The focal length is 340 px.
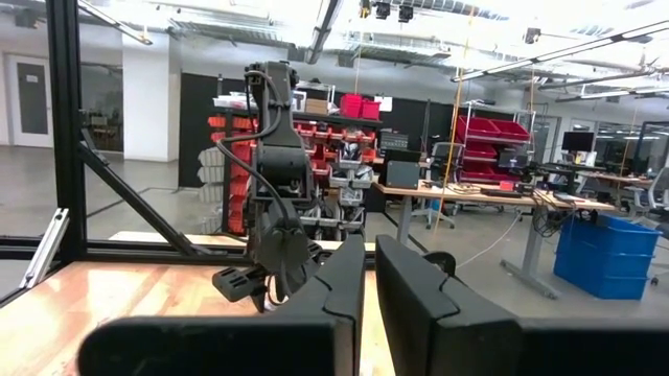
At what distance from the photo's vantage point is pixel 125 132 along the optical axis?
5112mm

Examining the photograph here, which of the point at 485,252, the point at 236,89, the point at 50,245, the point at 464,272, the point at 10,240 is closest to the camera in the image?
the point at 50,245

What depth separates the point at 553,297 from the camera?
102.20 inches

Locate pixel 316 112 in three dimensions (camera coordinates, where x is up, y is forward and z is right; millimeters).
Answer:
(540, 2345, -138)

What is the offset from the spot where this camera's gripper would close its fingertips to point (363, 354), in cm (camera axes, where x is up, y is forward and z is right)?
(-21.3, 36.0, 2.8)

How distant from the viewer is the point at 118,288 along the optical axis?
1.907ft

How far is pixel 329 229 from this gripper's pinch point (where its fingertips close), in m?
2.37

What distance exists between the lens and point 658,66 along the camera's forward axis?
14.712 ft

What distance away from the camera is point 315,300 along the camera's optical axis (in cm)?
6.3

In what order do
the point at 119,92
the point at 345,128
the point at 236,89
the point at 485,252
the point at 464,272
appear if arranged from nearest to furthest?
the point at 345,128
the point at 464,272
the point at 485,252
the point at 236,89
the point at 119,92

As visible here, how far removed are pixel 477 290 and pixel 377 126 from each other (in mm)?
1494

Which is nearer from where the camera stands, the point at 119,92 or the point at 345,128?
the point at 345,128

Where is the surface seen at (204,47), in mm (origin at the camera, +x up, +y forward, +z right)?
(2172, 5096, -2010)

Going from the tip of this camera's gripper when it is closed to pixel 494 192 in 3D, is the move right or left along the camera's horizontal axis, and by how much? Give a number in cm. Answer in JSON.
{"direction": "right", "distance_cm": 122.3}

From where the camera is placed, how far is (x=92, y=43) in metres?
4.87

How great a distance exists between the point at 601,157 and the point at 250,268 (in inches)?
239.88

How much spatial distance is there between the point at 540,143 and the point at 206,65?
5.34m

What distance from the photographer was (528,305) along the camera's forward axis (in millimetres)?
2464

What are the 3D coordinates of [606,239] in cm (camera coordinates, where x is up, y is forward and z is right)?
(-39.1, 259.0, 211.3)

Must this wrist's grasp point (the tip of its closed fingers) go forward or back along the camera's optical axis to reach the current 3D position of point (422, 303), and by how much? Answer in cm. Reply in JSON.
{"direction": "back", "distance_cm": 4.7}

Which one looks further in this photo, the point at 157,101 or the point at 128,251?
the point at 157,101

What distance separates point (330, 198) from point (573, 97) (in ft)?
15.53

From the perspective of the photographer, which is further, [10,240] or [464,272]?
[464,272]

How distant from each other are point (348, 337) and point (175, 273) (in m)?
0.70

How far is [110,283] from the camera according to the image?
594 mm

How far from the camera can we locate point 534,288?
9.053 ft

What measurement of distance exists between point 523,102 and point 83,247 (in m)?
6.06
